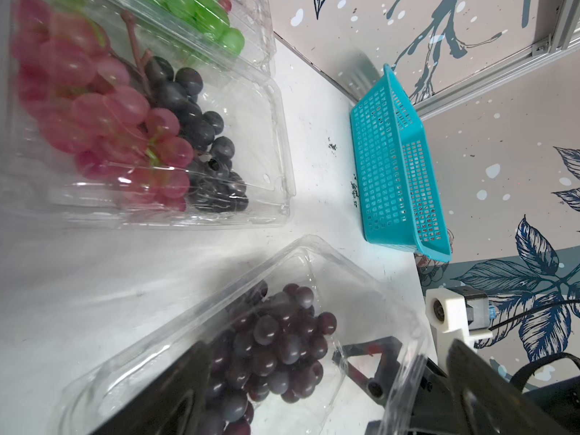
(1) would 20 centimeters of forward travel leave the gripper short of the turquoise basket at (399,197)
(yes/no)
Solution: yes
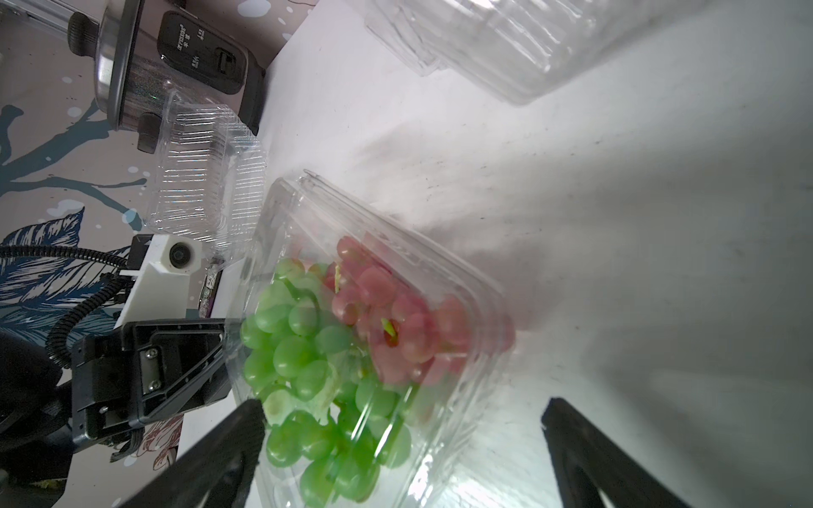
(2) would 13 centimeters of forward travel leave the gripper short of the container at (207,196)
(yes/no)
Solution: yes
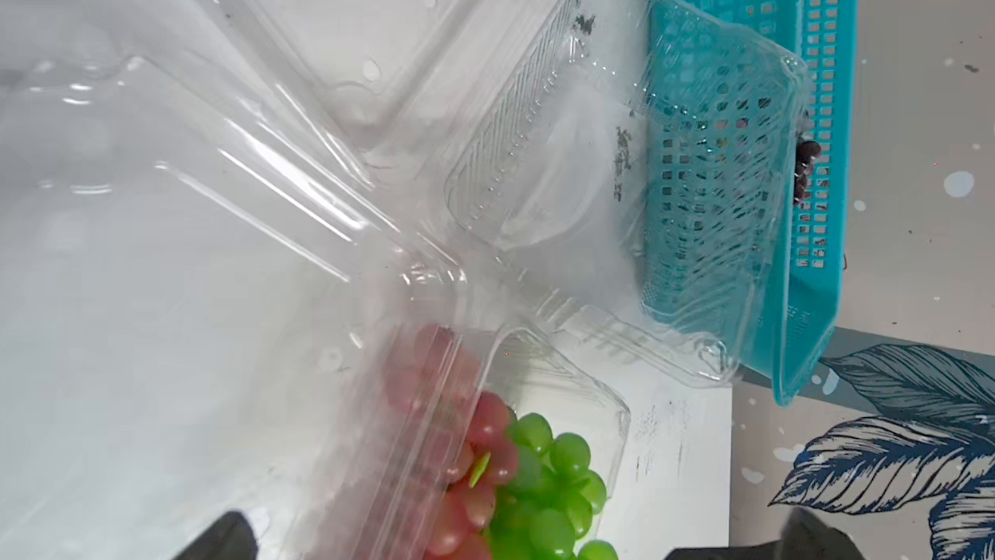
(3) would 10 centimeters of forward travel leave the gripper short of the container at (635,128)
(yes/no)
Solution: yes
